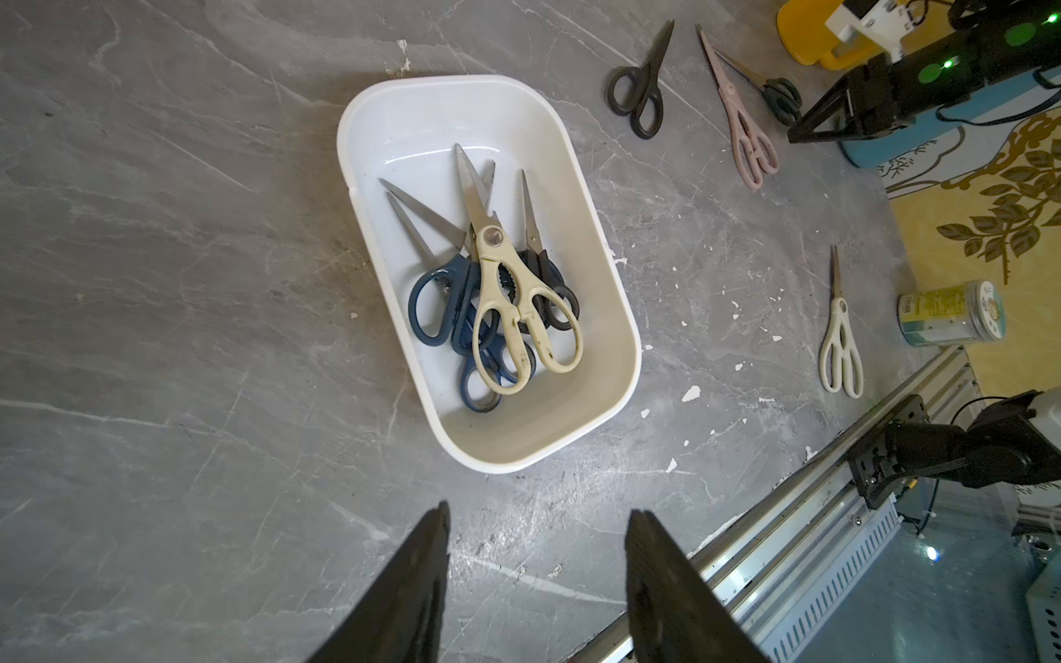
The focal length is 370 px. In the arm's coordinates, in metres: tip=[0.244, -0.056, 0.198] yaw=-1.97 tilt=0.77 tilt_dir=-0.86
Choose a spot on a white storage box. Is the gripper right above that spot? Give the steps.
White storage box: pixel (403, 125)
Spot straight below the gripper: (429, 448)
Error right in the picture ≈ -0.034 m
Error up in the picture ≈ 0.214 m
Picture right, in the arm's axes = (cos(yaw), sin(yaw)) = (cos(-1.97), sin(-1.97)) = (-0.389, -0.921)
Picture up, in the arm's axes = (-sin(yaw), cos(yaw)) = (0.921, -0.389)
Move = error right × picture right + error up × picture up = -0.034 × (-0.389, -0.921) + 0.214 × (0.921, -0.389) = (0.210, -0.052) m
New position = tip + move = (0.244, -0.056) + (0.210, -0.052) = (0.454, -0.108) m
Length of the move = √(0.210² + (-0.052)²) = 0.216 m
Lined up (within 0.02 m)? 0.216 ≥ 0.02, so no
